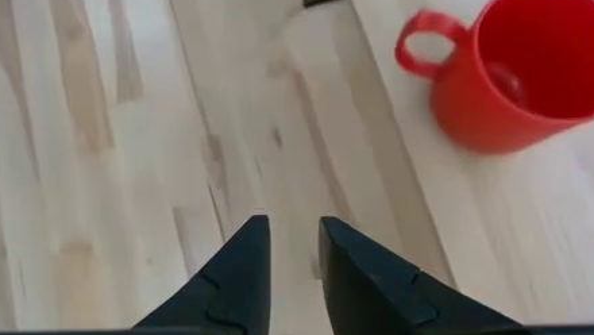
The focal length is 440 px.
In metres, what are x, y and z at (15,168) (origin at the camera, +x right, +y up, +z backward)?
(-0.306, -0.001, -0.454)

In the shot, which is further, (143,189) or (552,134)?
(143,189)

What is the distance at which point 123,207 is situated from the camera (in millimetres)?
452

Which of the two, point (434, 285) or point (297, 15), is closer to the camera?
point (434, 285)

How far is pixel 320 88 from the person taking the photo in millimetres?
494

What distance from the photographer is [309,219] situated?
1.514ft

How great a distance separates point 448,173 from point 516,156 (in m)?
0.052

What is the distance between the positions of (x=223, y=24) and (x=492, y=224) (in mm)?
355

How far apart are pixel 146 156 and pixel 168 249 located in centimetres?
10.3

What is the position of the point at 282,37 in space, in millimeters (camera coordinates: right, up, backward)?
(-17, 150, -505)

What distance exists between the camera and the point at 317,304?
0.443 meters

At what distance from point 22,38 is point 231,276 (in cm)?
54.5

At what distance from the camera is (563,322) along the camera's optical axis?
12.02 inches

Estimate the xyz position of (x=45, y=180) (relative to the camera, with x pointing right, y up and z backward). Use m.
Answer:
(-0.271, -0.014, -0.453)

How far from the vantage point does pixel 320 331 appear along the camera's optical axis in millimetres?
438

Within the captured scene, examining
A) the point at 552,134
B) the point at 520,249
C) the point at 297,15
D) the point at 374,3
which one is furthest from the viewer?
the point at 297,15

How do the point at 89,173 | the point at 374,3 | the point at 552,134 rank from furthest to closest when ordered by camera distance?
1. the point at 89,173
2. the point at 374,3
3. the point at 552,134

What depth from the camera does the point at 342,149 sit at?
479 mm

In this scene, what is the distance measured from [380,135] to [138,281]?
29.6 cm

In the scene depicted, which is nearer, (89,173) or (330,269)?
(330,269)

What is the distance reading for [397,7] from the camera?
35.4 centimetres

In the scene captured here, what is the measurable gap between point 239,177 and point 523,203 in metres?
0.264

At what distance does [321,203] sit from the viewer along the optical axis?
46.6 cm
